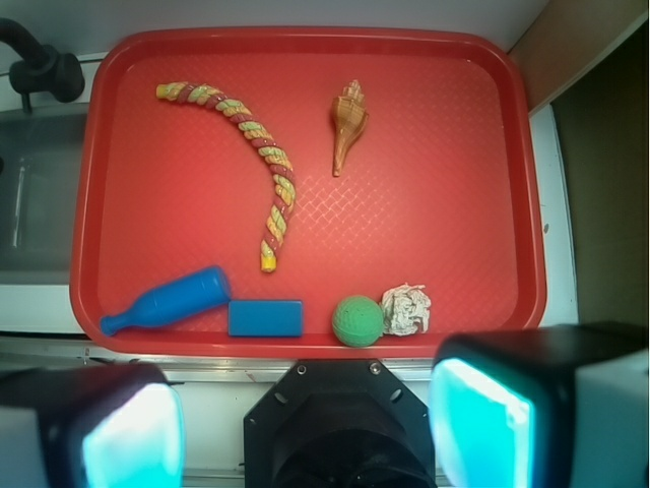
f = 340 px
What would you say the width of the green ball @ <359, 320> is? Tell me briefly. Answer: For the green ball @ <359, 320>, the width is 4.2 cm.
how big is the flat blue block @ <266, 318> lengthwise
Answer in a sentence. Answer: Along its longest axis, the flat blue block @ <266, 318> measures 6.2 cm.
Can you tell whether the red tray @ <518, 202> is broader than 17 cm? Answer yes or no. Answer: yes
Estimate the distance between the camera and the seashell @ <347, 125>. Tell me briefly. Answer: From the lens, the seashell @ <347, 125> is about 30.4 cm away.
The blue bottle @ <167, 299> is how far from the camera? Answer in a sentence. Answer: The camera is separated from the blue bottle @ <167, 299> by 26.4 cm.
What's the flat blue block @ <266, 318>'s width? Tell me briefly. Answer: For the flat blue block @ <266, 318>, the width is 3.0 cm.
